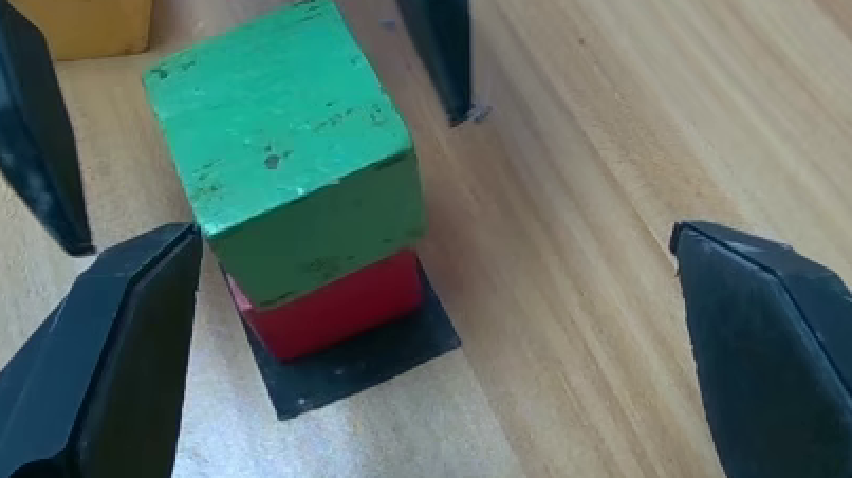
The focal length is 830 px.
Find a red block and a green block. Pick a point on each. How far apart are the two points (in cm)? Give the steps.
Red block: pixel (383, 290), depth ≈ 20.8 cm
Green block: pixel (288, 138), depth ≈ 15.8 cm
Difference across the image ≈ 3.9 cm
Depth difference = 20.8 − 15.8 = 5.0 cm
Distance = √(difference across the image² + depth difference²) = √(3.9² + 5.0²) = 6.3 cm
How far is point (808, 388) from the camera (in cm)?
8.7
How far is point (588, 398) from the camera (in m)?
0.203
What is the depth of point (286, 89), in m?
0.163
